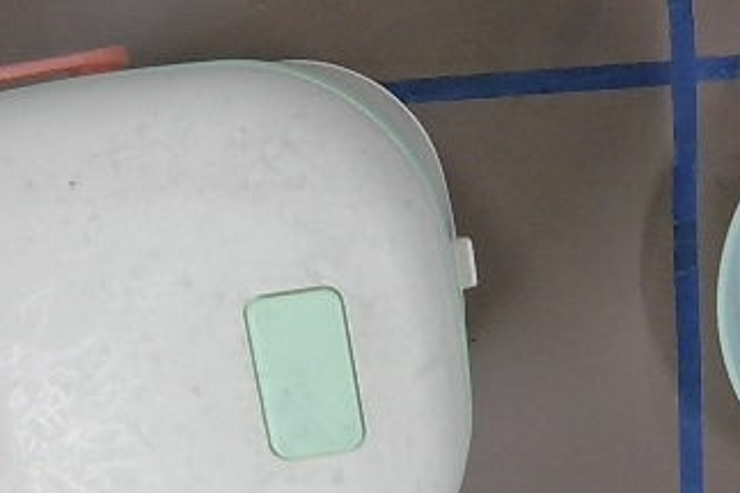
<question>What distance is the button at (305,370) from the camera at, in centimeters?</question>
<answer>About 27.8 centimeters.</answer>
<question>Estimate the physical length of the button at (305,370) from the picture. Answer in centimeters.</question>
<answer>About 4.5 centimeters.</answer>
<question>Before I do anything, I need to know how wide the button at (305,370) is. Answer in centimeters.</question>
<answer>About 2.7 centimeters.</answer>
